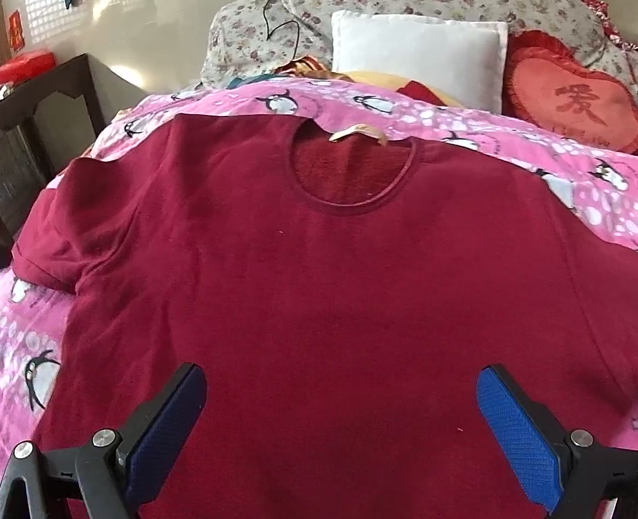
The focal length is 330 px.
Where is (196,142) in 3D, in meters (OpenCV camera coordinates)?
(-0.102, -0.098, 0.252)

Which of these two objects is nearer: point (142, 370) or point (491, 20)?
point (142, 370)

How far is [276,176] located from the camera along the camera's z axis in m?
0.235

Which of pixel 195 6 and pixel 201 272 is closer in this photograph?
pixel 201 272

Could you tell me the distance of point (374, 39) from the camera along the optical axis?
1.995ft

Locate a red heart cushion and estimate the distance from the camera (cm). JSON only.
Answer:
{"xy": [576, 101], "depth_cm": 49.8}

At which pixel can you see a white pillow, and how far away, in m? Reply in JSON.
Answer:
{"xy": [420, 47], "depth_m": 0.572}

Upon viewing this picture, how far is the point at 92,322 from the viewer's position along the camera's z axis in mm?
198

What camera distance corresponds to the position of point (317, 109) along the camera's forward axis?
1.094 feet

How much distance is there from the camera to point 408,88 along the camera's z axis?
0.549 meters

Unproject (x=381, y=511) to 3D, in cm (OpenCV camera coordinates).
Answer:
(2.8, 11.6, 11.9)

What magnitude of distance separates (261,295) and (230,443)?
0.088m

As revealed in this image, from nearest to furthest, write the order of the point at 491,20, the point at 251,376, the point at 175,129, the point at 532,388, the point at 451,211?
1. the point at 532,388
2. the point at 251,376
3. the point at 451,211
4. the point at 175,129
5. the point at 491,20

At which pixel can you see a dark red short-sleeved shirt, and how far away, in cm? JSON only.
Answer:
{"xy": [333, 279], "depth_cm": 19.3}

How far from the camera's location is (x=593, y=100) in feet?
1.574

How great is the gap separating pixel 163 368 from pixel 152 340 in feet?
0.070

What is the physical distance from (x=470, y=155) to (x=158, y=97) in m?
0.584

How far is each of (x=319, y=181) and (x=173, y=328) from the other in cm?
13.9

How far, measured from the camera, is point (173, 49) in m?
1.075

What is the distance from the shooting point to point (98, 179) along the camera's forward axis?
24.5 cm
